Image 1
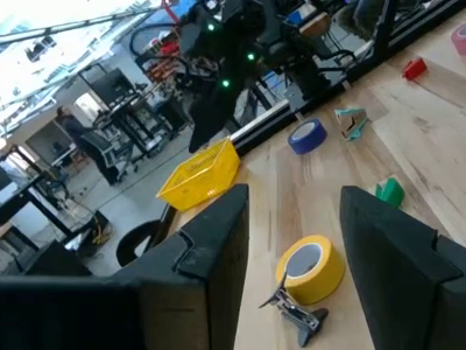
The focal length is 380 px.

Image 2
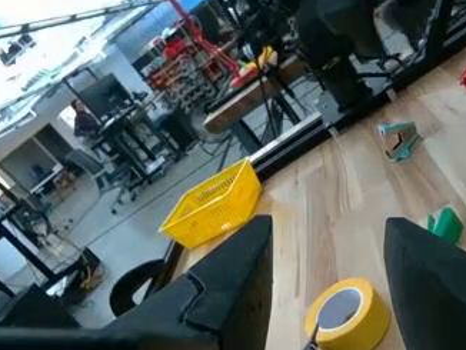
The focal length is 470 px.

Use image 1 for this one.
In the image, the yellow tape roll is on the right.
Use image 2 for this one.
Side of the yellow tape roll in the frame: right.
